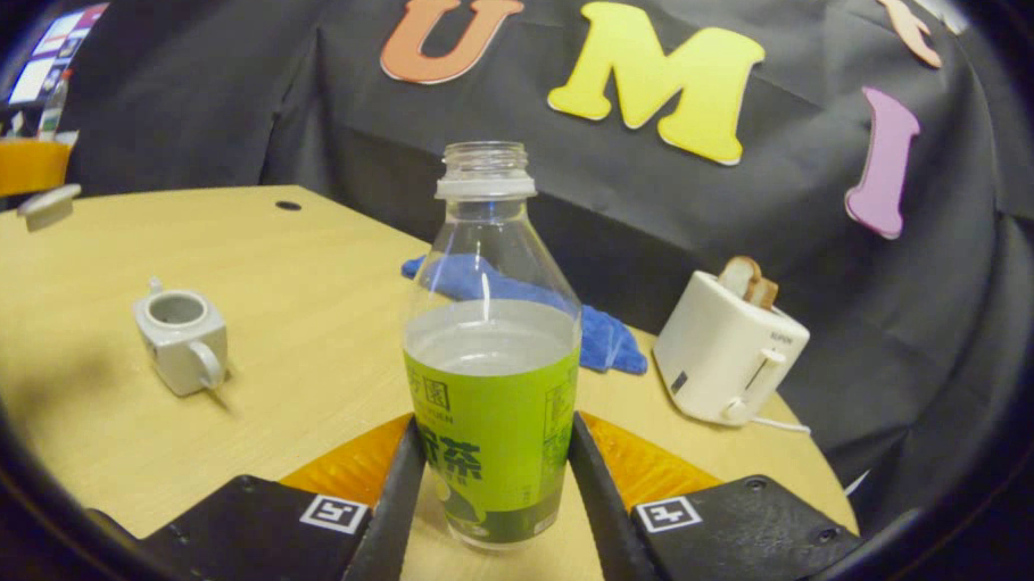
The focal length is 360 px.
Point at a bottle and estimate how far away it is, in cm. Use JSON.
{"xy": [491, 331], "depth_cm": 9.1}
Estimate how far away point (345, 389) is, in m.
0.256
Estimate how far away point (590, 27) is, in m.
0.545
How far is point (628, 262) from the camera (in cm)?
55.8
